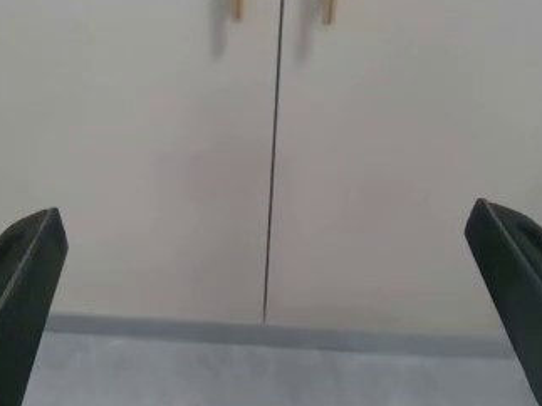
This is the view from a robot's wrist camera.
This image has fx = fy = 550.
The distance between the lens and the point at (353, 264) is 0.714 meters.
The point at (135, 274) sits 0.728 meters from the camera.
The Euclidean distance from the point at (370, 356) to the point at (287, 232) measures 0.345 meters.
